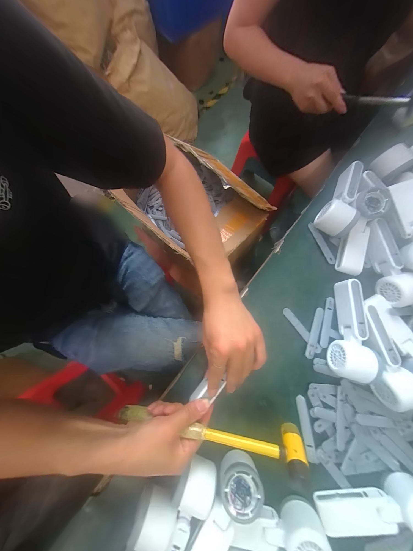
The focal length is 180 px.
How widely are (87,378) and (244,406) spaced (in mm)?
723

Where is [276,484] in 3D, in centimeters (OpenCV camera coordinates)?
(11.9, 35.5, 30.6)

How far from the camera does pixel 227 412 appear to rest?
0.986ft

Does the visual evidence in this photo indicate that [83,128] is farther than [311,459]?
No

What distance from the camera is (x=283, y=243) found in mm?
372

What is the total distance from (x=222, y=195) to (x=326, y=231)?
428 millimetres

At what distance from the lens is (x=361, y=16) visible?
0.345m

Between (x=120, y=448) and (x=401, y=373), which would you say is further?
(x=401, y=373)

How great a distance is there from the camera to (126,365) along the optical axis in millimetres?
412

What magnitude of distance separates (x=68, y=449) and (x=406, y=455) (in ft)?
1.665

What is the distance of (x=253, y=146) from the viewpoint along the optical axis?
0.691 metres

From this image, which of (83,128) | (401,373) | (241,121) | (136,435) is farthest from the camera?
(241,121)

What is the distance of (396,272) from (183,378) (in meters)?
0.430

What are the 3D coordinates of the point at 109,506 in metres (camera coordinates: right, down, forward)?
(-0.147, 0.346, 0.271)

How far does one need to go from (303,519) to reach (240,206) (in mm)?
721

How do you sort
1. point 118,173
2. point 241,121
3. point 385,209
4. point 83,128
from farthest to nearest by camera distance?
point 241,121
point 385,209
point 118,173
point 83,128

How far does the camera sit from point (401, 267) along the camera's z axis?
1.052 ft

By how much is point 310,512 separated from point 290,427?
14.0 cm

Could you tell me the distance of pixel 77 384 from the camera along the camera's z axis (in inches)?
27.86

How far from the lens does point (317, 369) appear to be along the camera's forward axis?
324mm

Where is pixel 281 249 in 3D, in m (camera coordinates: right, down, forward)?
(0.155, -0.054, 0.370)

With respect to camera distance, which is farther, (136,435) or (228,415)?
(228,415)

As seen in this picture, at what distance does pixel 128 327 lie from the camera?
1.405 feet
